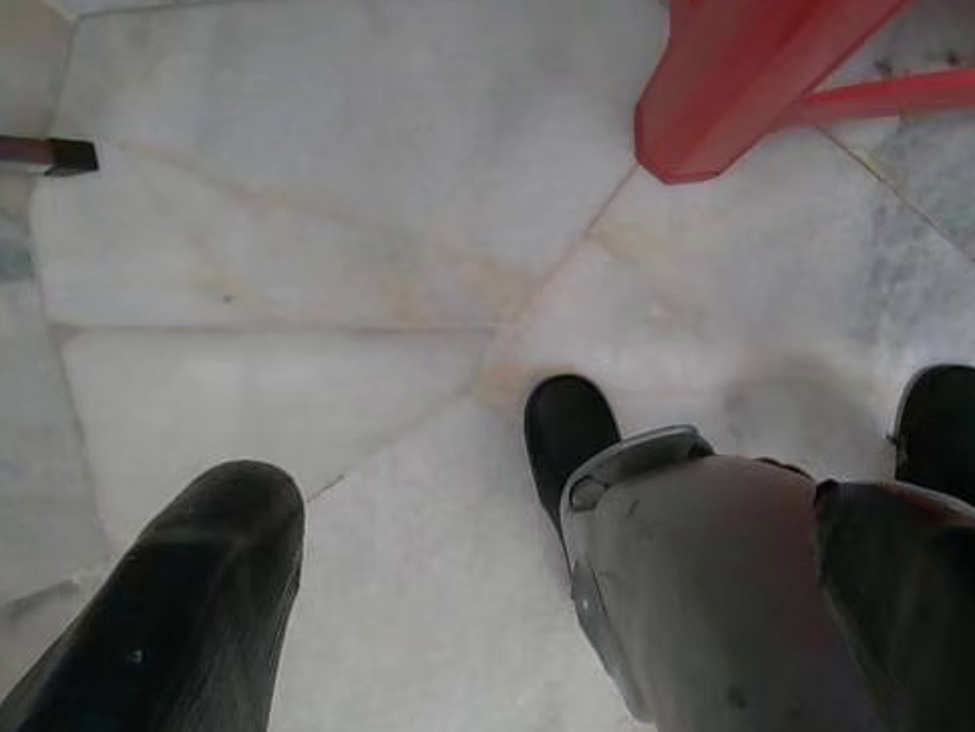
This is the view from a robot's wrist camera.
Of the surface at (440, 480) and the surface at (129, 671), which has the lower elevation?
surface at (440, 480)
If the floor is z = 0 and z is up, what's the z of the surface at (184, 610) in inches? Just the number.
22
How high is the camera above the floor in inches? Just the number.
25
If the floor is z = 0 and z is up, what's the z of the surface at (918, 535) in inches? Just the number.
21
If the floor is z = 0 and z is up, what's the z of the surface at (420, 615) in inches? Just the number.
0
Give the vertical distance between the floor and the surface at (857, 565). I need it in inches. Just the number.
21
